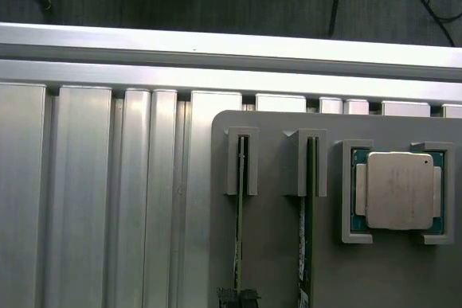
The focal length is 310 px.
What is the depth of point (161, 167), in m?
0.190
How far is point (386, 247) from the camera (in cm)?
18.5
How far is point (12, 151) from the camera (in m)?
0.186
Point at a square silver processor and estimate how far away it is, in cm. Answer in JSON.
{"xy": [399, 184], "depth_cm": 17.3}
